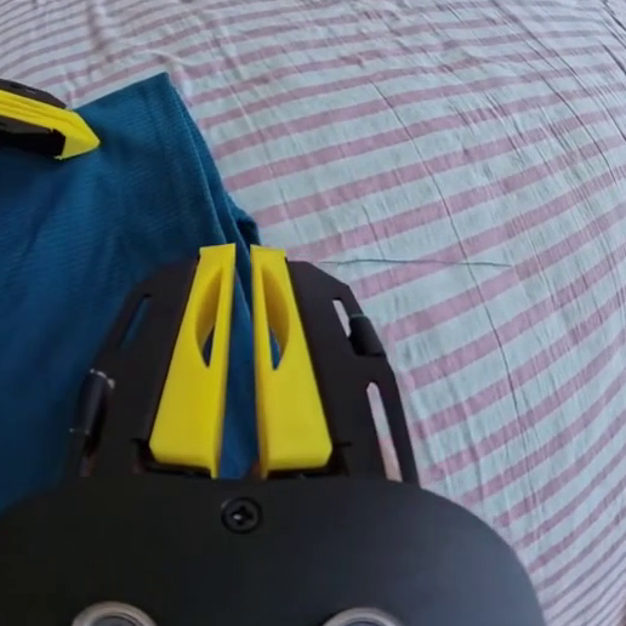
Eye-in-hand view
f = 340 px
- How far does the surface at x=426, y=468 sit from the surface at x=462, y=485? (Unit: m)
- approximately 0.04 m
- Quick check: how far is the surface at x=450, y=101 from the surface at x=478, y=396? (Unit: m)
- approximately 0.29 m
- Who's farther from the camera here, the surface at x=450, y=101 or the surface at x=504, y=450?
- the surface at x=450, y=101
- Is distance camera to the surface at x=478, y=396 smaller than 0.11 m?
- no
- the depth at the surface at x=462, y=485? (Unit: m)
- approximately 0.26 m
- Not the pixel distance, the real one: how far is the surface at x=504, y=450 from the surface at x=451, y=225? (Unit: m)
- approximately 0.20 m
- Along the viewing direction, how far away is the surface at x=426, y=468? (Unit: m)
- approximately 0.26 m
